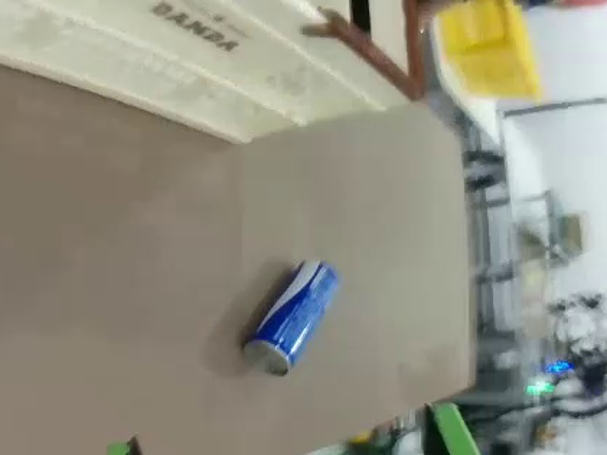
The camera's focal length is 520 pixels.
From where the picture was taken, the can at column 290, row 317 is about 0.5 m away.
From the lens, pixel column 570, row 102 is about 4.1 m away.
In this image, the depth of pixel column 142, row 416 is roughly 0.4 m.
